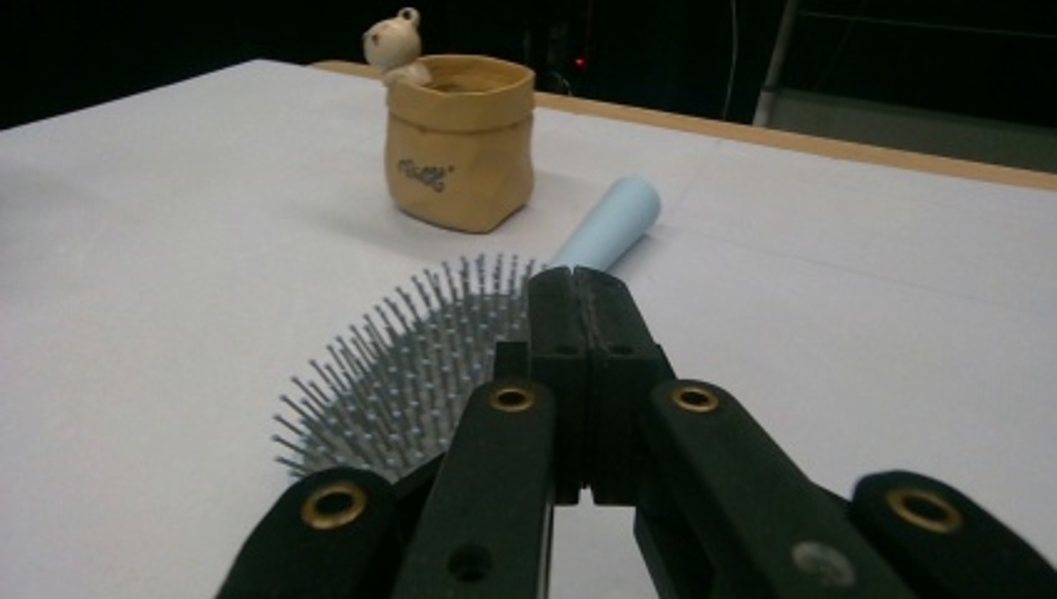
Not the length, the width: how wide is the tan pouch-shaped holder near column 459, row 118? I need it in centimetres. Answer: That'd be about 8 centimetres.
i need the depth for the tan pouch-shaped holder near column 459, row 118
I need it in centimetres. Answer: It's about 26 centimetres away.
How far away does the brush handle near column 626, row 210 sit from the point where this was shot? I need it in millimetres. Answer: The camera is 268 millimetres from the brush handle near column 626, row 210.
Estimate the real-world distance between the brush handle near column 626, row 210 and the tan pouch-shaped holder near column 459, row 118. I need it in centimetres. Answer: Roughly 9 centimetres in a straight line.
